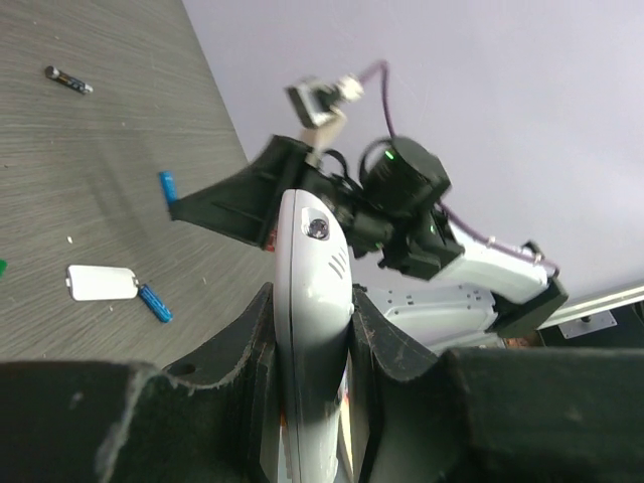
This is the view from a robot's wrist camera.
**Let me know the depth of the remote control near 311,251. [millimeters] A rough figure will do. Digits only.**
90

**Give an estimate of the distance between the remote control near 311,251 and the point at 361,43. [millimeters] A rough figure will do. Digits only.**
759

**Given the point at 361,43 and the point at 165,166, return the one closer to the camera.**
point at 165,166

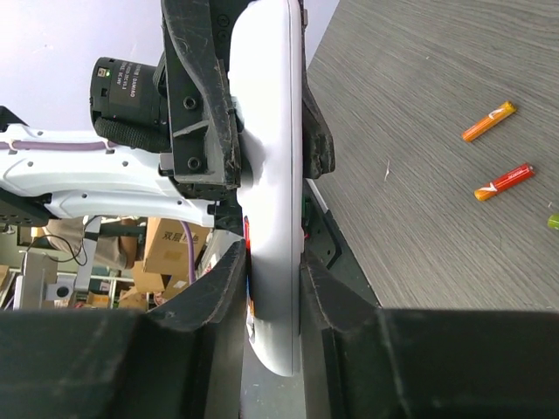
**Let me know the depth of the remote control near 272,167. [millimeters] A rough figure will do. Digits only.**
110

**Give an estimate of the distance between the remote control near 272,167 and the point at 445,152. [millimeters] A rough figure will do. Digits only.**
262

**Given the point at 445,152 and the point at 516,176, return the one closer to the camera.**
point at 516,176

